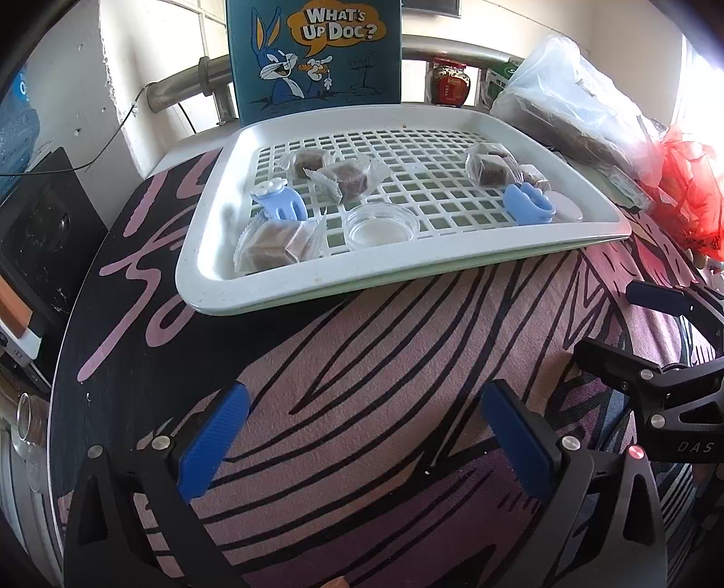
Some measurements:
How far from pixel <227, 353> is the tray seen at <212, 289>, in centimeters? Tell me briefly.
The Euclidean distance from the tray seen at <212, 289> to pixel <227, 353> measures 3.8 cm.
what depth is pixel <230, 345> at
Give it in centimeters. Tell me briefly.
Along the camera's viewing axis, pixel <230, 345> is 12.5 cm out.
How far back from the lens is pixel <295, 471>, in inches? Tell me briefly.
Pixel <295, 471> sits 3.6 in from the camera.
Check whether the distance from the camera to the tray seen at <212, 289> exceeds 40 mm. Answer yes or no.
yes
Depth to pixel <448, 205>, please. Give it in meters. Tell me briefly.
The camera sees pixel <448, 205> at a depth of 0.173 m.
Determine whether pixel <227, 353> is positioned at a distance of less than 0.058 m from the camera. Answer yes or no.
no
